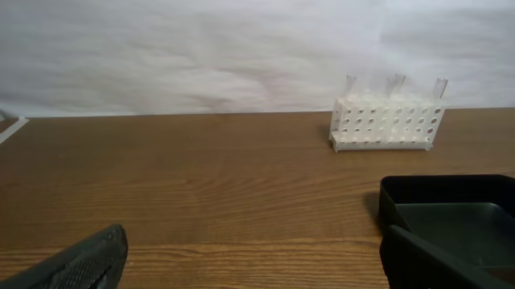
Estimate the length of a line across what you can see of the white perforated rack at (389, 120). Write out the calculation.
Real size ≈ 18.6 cm
Edges: (332, 113), (443, 112)
Size in the image = √((443 − 332)² + (113 − 112)²) = 111 px
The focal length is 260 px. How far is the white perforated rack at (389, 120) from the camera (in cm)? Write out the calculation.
Distance = focal length × real size / size in the image = 260 × 18.6 / 111 = 43.6 cm
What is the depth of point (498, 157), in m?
0.454
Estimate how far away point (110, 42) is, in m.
0.553
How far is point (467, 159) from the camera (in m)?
0.452
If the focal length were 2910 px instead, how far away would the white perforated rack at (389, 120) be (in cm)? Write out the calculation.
Distance = focal length × real size / size in the image = 2910 × 18.6 / 111 = 487.6 cm
